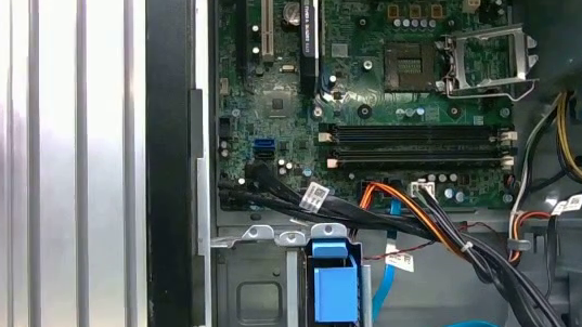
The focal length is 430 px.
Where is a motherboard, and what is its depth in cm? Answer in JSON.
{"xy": [363, 67], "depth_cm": 35.2}
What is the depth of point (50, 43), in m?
0.364
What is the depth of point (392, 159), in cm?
33.9
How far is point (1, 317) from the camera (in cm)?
35.4
